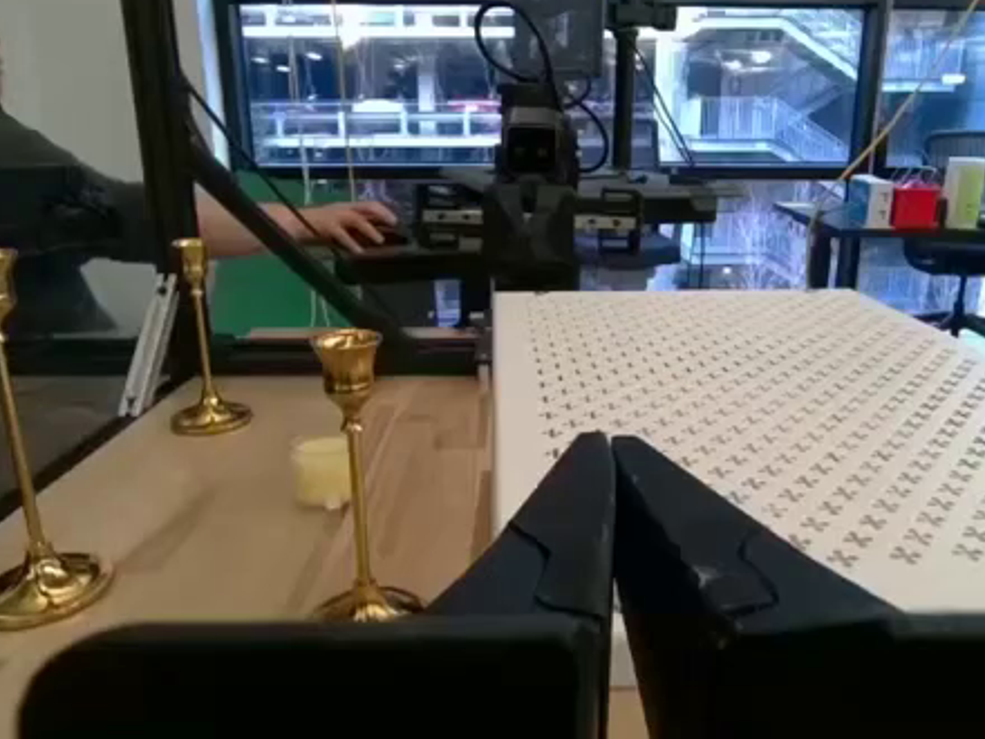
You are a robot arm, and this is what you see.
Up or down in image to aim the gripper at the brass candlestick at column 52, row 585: down
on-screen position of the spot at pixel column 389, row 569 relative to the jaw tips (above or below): below
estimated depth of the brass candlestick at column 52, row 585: 39.5 centimetres
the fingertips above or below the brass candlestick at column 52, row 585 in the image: above
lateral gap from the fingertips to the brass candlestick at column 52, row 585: left 28.6 centimetres
